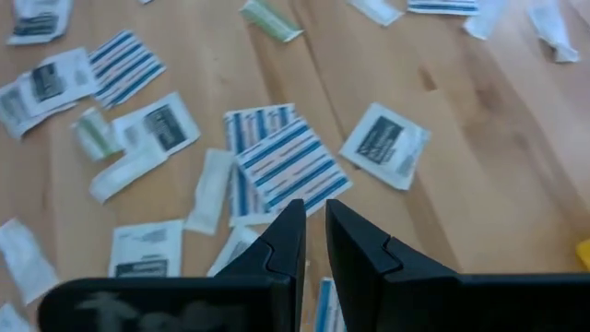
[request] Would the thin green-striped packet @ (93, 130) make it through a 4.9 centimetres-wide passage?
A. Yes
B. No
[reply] A. Yes
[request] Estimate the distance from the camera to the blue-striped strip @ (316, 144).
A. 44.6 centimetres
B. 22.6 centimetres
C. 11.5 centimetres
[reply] B. 22.6 centimetres
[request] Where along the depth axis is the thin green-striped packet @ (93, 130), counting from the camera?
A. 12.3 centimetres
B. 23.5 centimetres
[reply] B. 23.5 centimetres
